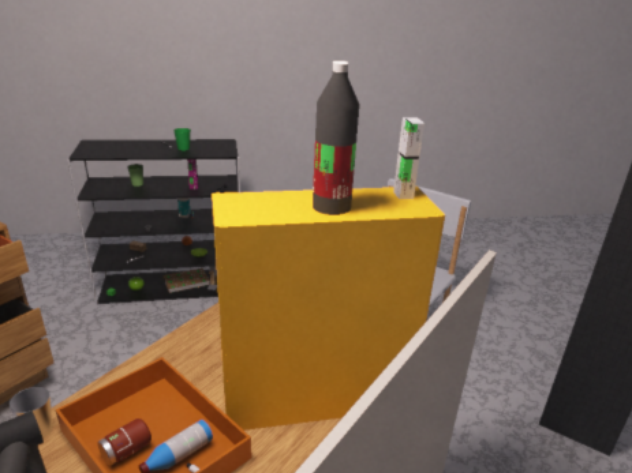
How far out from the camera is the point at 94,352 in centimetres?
263.9

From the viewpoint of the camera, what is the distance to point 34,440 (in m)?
0.830

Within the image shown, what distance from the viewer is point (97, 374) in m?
2.500

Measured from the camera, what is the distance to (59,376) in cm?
247.3

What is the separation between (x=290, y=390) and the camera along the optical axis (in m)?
1.329

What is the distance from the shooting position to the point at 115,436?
1238 mm

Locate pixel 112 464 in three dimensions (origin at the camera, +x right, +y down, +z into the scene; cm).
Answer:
(-48.3, 54.2, 123.1)

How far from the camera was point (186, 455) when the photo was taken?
1.252 metres

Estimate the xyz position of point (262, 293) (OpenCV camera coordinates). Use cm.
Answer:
(-12.0, 13.0, 117.9)

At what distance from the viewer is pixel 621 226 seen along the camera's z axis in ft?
6.036

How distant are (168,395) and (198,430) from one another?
8.63 inches

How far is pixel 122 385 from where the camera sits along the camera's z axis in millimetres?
1419

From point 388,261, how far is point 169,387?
0.748 meters

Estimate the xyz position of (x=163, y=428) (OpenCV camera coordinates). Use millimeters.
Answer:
(-398, 503, 1354)
